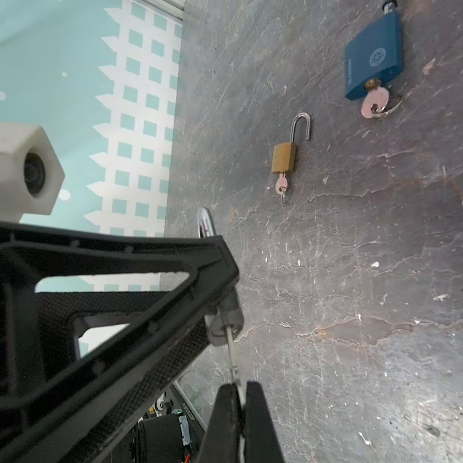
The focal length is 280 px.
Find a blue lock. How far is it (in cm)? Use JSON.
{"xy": [373, 53], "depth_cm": 18.2}
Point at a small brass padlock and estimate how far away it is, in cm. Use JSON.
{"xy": [283, 157], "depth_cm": 25.9}
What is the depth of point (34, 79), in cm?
55.6
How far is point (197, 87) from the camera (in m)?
0.505
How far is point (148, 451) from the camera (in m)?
0.350
